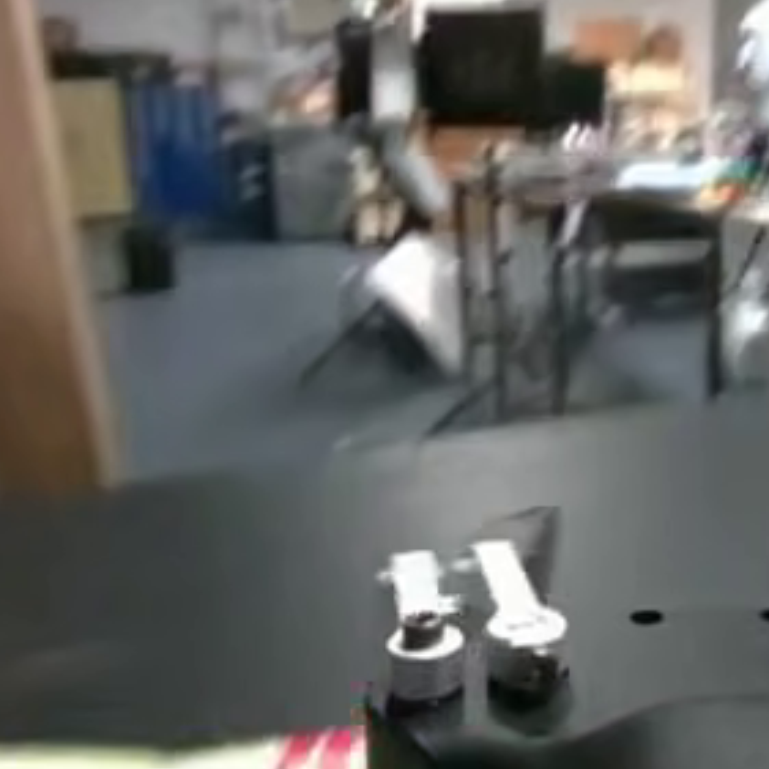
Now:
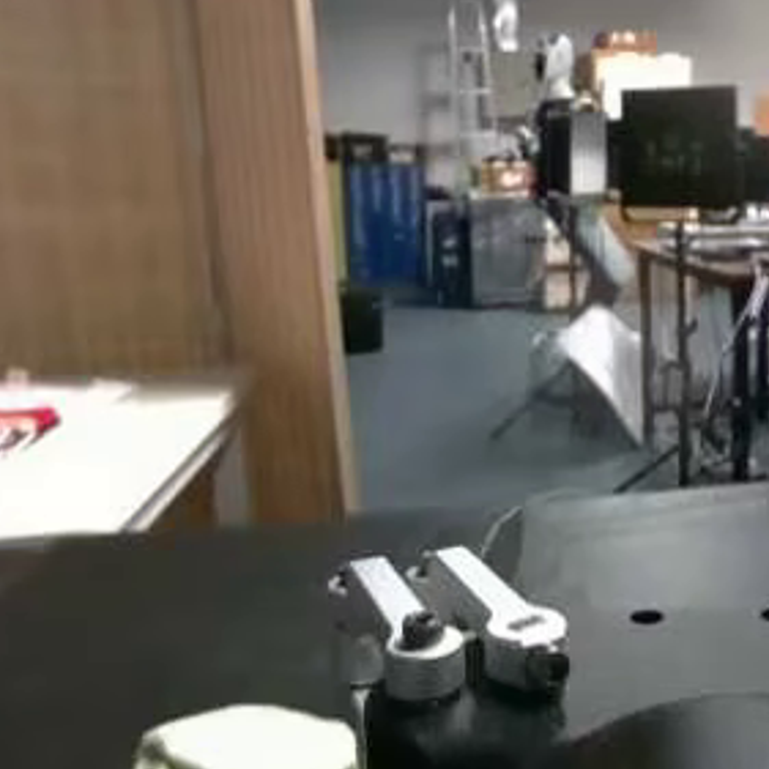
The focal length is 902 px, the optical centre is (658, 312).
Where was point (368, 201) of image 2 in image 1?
[152, 126]
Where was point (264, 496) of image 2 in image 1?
[5, 466]
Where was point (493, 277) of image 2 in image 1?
[301, 208]
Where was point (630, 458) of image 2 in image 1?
[447, 392]
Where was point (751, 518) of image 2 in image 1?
[531, 463]
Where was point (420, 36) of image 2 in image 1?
out of view
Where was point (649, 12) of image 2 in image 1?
out of view
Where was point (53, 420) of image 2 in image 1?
out of view
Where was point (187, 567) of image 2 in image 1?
out of view
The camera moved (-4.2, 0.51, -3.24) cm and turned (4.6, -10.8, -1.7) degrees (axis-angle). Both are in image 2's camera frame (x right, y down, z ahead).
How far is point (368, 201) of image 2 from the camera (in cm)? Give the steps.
Same point in image 1: (152, 126)
Lens distortion: small
With the camera's turn undone = (152, 126) rotated by (-4.6, 10.8, 1.7) degrees = (365, 201)
Parallax in x = 365 - 368 = -3 px, too small to triangulate
Estimated depth ~ 772.4 cm
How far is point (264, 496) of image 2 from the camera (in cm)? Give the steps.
Same point in image 1: (5, 466)
Lens distortion: too large to triangulate
Estimated depth ~ 123.1 cm
